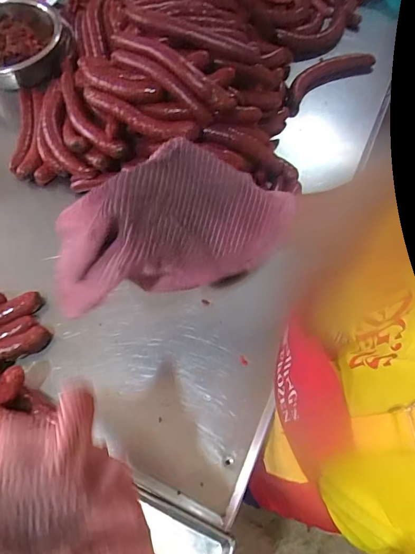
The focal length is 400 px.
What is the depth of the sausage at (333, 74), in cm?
105.3
